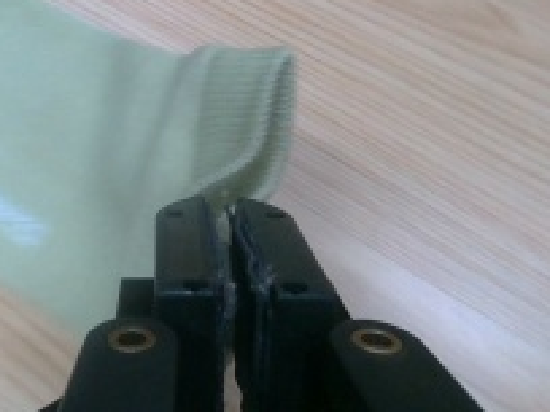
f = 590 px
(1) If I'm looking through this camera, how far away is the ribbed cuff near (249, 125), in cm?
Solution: 15.2 cm.
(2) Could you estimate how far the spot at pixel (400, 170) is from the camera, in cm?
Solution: 18.2 cm.
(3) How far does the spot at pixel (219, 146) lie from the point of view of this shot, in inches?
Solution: 6.2 in.
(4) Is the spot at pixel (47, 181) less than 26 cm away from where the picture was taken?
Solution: Yes.
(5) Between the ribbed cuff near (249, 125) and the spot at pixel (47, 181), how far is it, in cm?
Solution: 5.7 cm.
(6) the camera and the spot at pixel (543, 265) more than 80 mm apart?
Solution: Yes.
